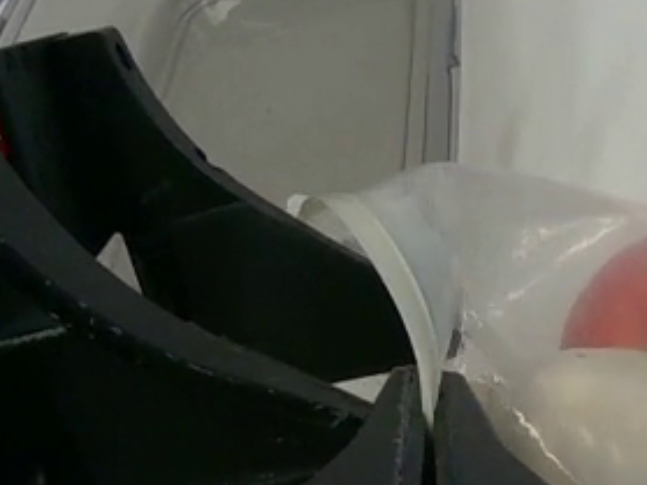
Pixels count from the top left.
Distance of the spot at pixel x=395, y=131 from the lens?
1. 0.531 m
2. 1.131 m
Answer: 1. 0.531 m
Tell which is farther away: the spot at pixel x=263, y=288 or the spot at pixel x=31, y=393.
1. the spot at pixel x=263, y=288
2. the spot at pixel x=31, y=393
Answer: 1. the spot at pixel x=263, y=288
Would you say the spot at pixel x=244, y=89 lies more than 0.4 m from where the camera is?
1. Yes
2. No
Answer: 1. Yes
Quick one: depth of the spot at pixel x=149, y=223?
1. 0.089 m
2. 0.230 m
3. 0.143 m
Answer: 2. 0.230 m
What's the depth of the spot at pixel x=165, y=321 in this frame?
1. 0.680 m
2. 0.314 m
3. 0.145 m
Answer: 3. 0.145 m
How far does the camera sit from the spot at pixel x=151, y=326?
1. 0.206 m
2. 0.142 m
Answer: 2. 0.142 m
